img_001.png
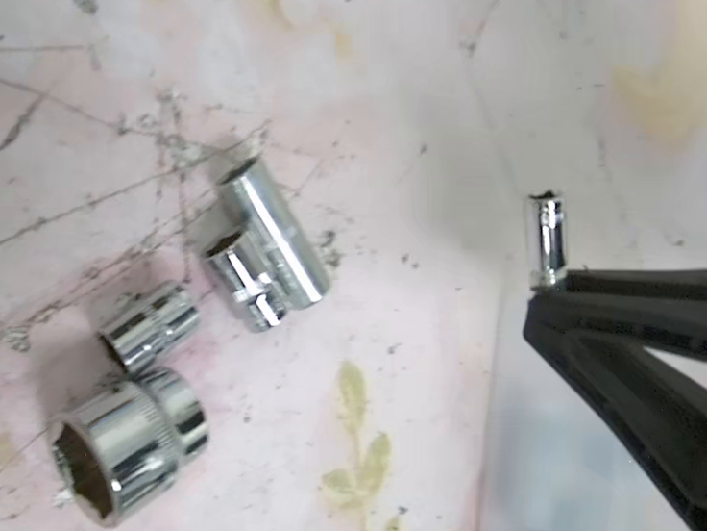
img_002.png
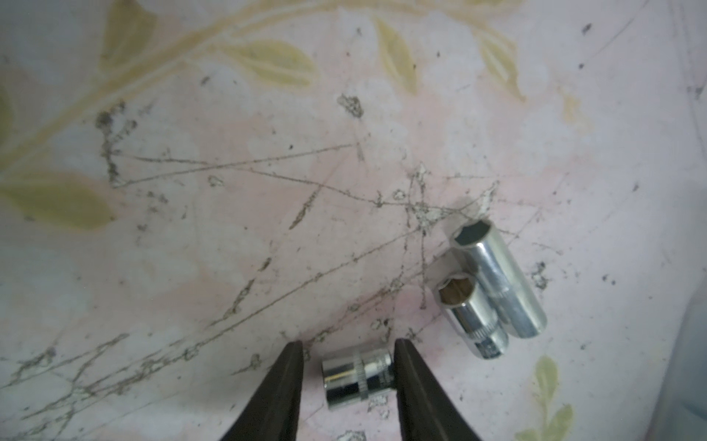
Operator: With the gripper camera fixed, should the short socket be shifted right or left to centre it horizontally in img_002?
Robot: left
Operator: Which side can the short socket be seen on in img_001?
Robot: left
